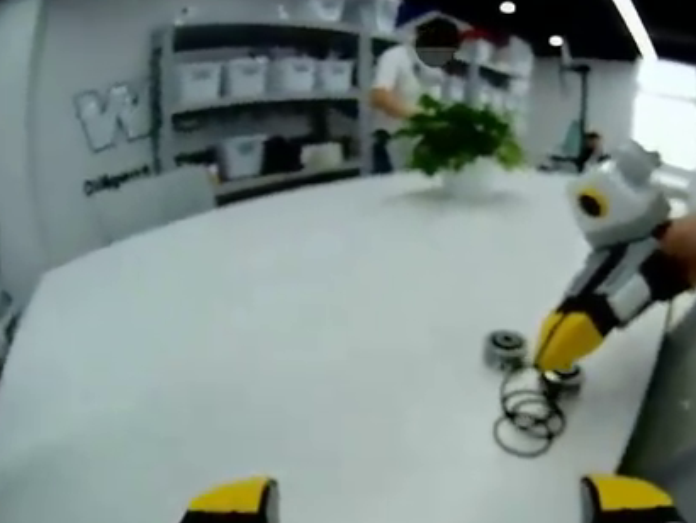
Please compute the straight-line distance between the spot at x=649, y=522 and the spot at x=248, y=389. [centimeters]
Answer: 30.3 centimeters
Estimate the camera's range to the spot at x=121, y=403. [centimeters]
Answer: 28.7 centimeters
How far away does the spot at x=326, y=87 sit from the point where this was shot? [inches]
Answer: 90.8 inches
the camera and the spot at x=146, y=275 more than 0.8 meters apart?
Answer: No
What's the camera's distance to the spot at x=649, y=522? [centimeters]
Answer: 4.6 centimeters
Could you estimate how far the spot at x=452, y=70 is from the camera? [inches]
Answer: 127.1 inches
